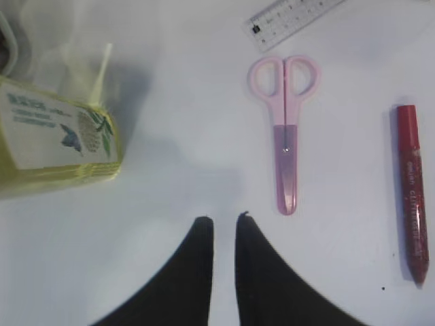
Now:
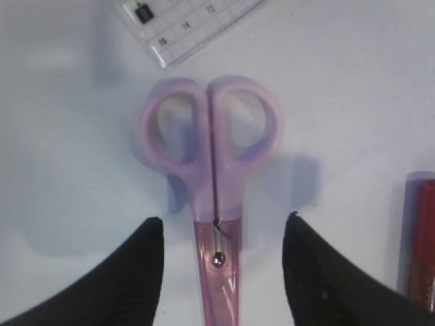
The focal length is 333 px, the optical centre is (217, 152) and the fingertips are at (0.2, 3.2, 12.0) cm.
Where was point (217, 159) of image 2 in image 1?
[287, 93]
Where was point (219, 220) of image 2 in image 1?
[286, 124]
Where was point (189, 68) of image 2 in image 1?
[275, 52]
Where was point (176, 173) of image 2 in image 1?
[266, 100]
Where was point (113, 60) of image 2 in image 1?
[239, 49]
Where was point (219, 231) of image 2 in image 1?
[286, 131]
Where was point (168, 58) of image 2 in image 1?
[265, 48]
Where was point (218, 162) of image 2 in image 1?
[287, 95]
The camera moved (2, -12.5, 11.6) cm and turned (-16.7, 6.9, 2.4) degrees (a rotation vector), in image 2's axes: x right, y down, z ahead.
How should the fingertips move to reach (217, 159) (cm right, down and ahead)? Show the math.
Match in image 1: (287, 93)
Lens distortion: small
Without the rotation = (287, 93) rotated by (16.7, -6.9, -2.4) degrees = (246, -16)
Disparity in y = -16 - 159 = -175 px
Pixels from centre = -16 - 152 = -168 px
Depth = (focal length * move down - pixels from centre * move ahead) / disparity = (333 * (-12.5) - (-168) * 11.6) / (-175) = (-4162.5 - (-1948.8)) / (-175) = -2213.7 / (-175) = 12.6 cm
Right of the camera = (x - centre x) * depth / focal length = (217 - 217) * 12.6 / 333 = 0.0 cm
Down from the camera = (y - centre y) * depth / focal length = (159 - 152) * 12.6 / 333 = 0.3 cm
From the fingertips = (right, down, depth) - fingertips = (0.0, 0.3, 12.6) - (0.2, 3.2, 12.0) = (-0.2, -2.9, 0.6) cm
Between the fingers? no
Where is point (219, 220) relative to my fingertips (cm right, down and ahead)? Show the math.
Match in image 1: (286, 124)
Lens distortion: small
Without the rotation = (286, 124) rotated by (16.7, -6.9, -2.4) degrees = (245, 20)
Disparity in y = 20 - 220 = -200 px
Pixels from centre = 20 - 152 = -132 px
Depth = (focal length * move down - pixels from centre * move ahead) / disparity = (333 * (-12.5) - (-132) * 11.6) / (-200) = (-4162.5 - (-1531.2)) / (-200) = -2631.3 / (-200) = 13.2 cm
Right of the camera = (x - centre x) * depth / focal length = (219 - 217) * 13.2 / 333 = 0.1 cm
Down from the camera = (y - centre y) * depth / focal length = (220 - 152) * 13.2 / 333 = 2.7 cm
From the fingertips = (right, down, depth) - fingertips = (0.1, 2.7, 13.2) - (0.2, 3.2, 12.0) = (-0.1, -0.5, 1.2) cm
Between the fingers? maybe
